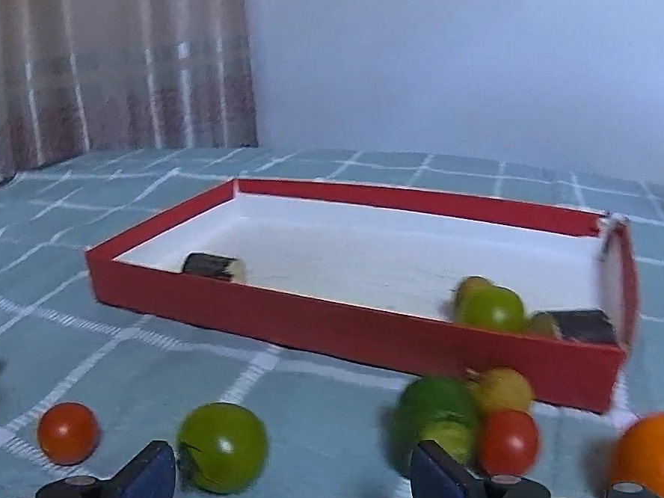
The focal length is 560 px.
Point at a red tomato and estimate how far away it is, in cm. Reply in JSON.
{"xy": [69, 434], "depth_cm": 20.9}
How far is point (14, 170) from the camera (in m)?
1.008
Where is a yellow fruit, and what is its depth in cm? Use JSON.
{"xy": [504, 389], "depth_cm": 20.9}
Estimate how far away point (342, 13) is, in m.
1.143
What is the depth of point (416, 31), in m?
1.060
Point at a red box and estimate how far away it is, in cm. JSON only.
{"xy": [353, 314], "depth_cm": 25.5}
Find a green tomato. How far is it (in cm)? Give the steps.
Position in the image: (223, 446)
Edges: (217, 402), (228, 494)
Apparent size = sqrt((228 - 217)^2 + (494 - 402)^2) = 93 px
Actual size: about 3.4 cm
Depth = focal length * actual size / apparent size = 560 * 3.4 / 93 = 20.5 cm
